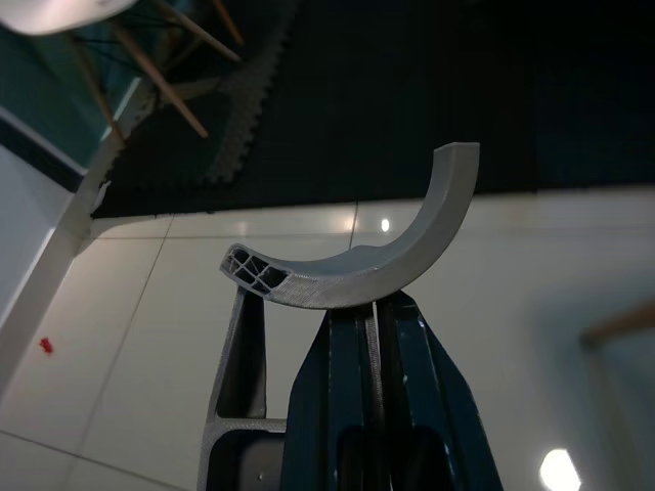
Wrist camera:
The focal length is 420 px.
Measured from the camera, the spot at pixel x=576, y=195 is 34 in away.
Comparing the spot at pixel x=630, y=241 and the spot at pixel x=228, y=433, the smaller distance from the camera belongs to the spot at pixel x=228, y=433.
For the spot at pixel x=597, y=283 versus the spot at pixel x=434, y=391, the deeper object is the spot at pixel x=597, y=283.
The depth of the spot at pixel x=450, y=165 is 4 in.
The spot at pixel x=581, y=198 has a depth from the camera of 34 in.
